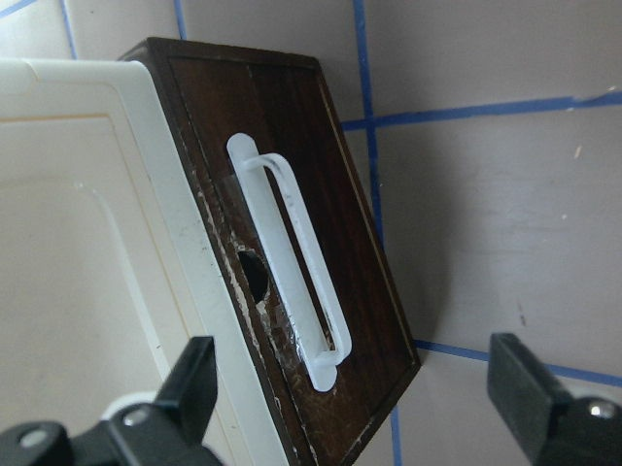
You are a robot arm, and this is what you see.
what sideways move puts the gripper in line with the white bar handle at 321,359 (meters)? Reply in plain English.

Close to 0.013 metres to the left.

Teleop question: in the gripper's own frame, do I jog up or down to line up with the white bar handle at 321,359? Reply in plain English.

You'd move down.

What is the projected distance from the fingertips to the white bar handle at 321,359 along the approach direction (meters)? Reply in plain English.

0.164 metres more.

